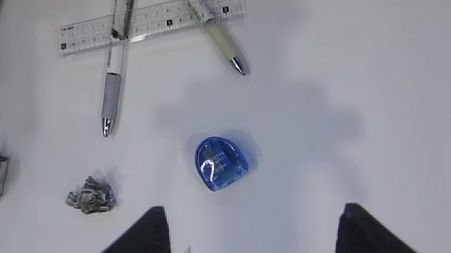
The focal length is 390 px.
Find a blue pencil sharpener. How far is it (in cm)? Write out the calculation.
Pixel: (219, 161)
Edge pixels: (206, 140), (232, 183)
Apparent span = √((232 − 206)² + (183 − 140)²) = 50 px
True span ≈ 4.0 cm
Depth = focal length × true span ÷ apparent span = 390 × 4.0 ÷ 50 = 31.2 cm
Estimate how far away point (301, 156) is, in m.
0.309
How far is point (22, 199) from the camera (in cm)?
35.1
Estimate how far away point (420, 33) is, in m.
0.301
